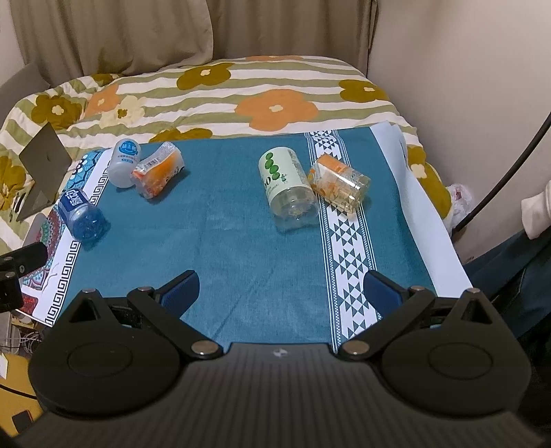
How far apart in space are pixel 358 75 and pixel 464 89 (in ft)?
1.905

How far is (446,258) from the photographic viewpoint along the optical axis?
0.260 m

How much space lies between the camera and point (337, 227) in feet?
1.190

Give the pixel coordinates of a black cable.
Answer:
(515, 169)

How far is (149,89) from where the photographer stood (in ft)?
3.365

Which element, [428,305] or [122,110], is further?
[122,110]

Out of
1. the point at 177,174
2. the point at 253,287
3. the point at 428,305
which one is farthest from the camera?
the point at 177,174

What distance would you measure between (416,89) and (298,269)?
1.026m

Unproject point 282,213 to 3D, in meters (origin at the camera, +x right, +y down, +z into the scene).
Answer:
(0.006, 0.001, 0.347)

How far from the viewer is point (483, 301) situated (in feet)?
0.215

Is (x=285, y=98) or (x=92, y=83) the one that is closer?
(x=285, y=98)

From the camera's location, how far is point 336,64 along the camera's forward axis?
3.879ft

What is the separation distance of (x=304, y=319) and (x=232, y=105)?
2.757 ft

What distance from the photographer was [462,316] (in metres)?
0.061

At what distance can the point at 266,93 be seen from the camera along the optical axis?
950 mm

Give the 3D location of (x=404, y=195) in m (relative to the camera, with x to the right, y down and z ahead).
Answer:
(0.186, -0.025, 0.346)

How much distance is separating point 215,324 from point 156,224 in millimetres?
184

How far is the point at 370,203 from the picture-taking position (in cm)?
38.9
